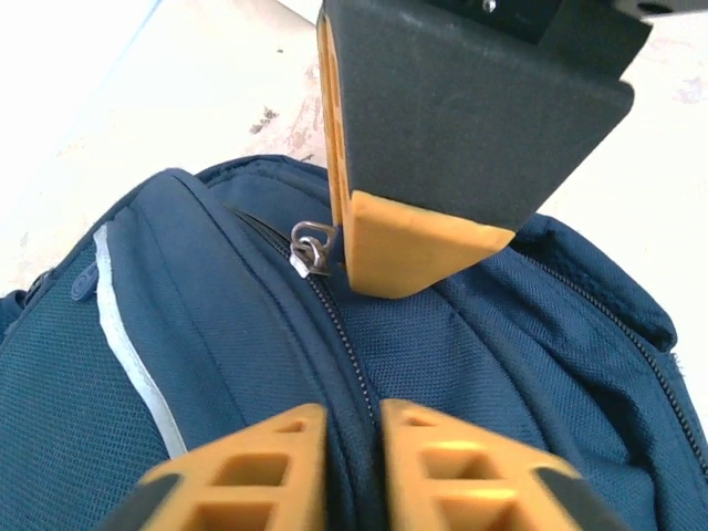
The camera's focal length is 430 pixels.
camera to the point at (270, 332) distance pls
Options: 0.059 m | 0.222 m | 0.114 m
0.114 m
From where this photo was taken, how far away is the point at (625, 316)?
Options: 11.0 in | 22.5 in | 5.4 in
5.4 in
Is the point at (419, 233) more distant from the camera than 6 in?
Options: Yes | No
No
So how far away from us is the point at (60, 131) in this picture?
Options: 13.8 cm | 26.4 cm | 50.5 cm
50.5 cm
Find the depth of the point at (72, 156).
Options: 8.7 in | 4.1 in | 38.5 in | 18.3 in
18.3 in
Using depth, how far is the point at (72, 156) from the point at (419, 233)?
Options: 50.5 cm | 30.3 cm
50.5 cm
